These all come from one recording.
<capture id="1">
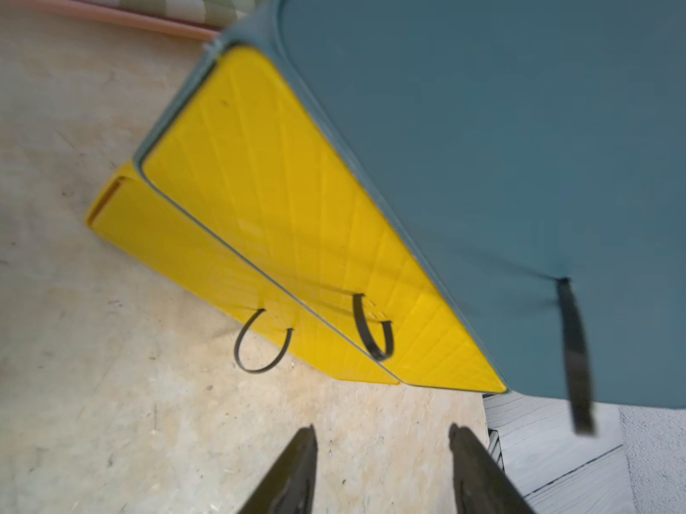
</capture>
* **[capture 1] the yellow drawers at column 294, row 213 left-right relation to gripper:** Left.
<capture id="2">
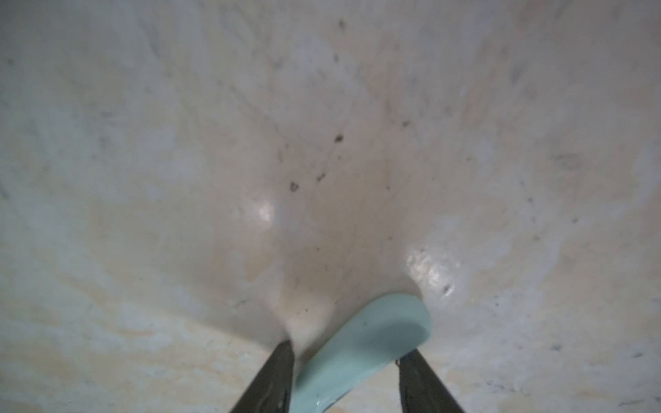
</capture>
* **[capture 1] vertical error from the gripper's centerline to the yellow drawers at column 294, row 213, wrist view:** Up 62 millimeters.
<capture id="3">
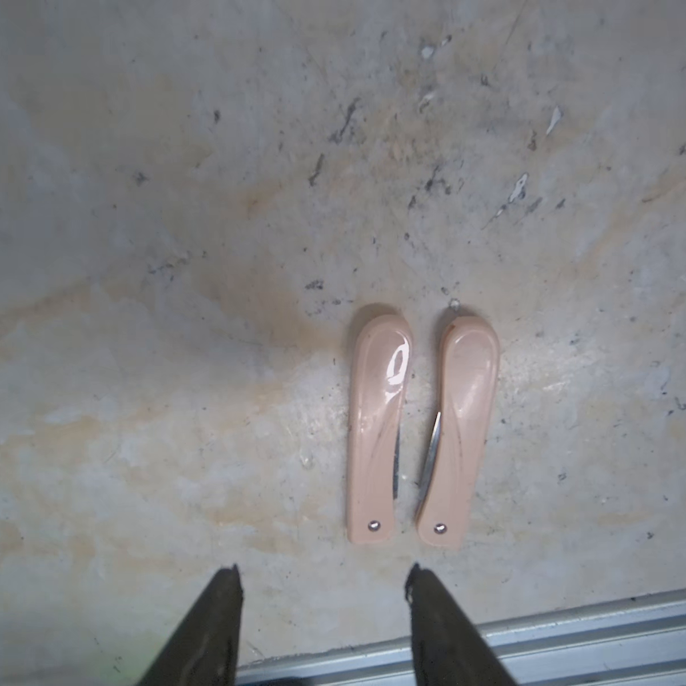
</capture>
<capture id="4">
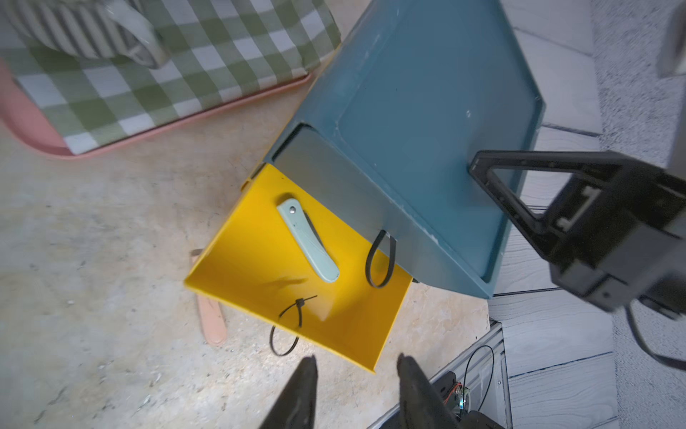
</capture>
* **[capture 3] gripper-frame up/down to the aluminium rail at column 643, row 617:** Down 107 millimeters.
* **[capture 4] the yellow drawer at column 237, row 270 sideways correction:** Left 105 millimeters.
